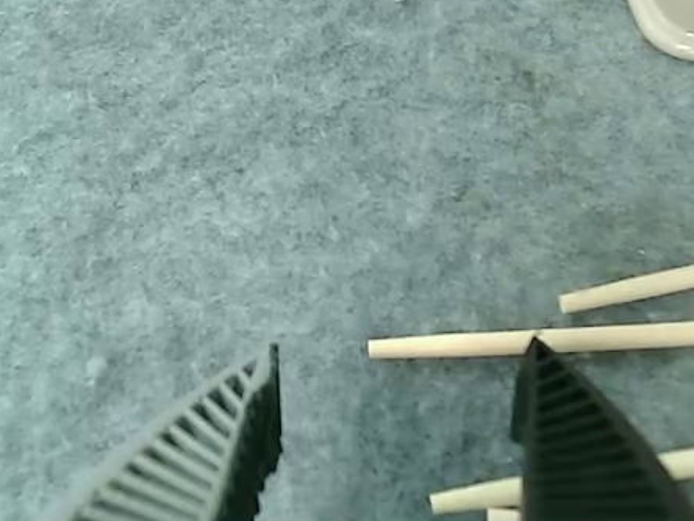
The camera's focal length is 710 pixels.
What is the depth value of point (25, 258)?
~16.8 cm
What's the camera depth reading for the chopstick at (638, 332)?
~15.2 cm
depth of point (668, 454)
~14.6 cm
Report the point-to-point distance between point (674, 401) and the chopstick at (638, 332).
~1.6 cm
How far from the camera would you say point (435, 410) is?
~15.4 cm
